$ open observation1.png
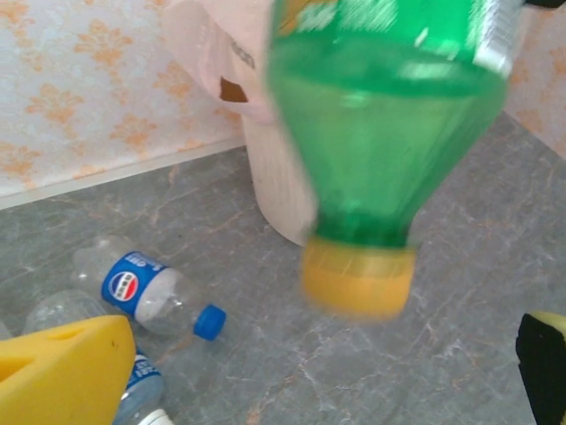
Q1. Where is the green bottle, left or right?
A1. right

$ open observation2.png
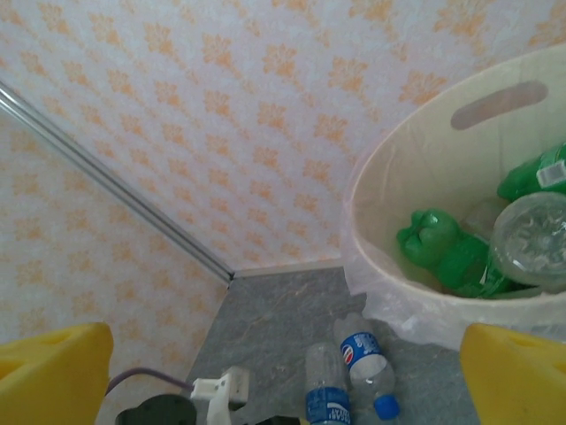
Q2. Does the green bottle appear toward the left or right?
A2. right

